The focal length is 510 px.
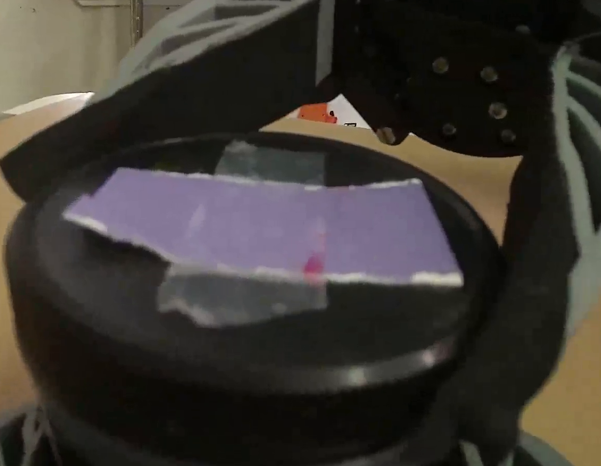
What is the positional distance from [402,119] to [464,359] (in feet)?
0.348

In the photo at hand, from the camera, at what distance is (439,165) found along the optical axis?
383mm

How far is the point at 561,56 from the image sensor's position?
98 mm

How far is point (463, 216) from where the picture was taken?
8.5 centimetres

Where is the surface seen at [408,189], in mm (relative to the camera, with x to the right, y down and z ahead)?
(19, -8, 90)

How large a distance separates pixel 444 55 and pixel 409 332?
10.1 centimetres

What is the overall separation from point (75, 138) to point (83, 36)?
103.7 centimetres

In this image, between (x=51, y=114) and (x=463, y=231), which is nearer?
(x=463, y=231)

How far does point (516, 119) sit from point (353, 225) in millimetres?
83

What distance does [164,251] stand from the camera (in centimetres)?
6.9

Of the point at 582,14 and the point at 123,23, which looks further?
the point at 123,23

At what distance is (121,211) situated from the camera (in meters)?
0.075

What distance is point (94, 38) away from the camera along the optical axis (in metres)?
0.984

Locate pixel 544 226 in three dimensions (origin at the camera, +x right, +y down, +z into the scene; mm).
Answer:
(34, -1, 71)

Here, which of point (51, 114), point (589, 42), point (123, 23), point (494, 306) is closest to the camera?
point (494, 306)

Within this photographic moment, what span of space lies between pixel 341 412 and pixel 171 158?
0.057 metres

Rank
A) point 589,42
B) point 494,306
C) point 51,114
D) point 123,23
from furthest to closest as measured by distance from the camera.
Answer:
point 123,23 → point 51,114 → point 589,42 → point 494,306

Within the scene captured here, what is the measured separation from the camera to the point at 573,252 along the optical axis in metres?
0.066

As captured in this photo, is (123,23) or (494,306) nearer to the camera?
(494,306)

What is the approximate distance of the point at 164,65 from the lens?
99mm

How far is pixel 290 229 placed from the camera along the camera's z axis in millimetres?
75

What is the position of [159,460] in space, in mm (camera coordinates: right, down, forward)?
(-17, 28, 59)
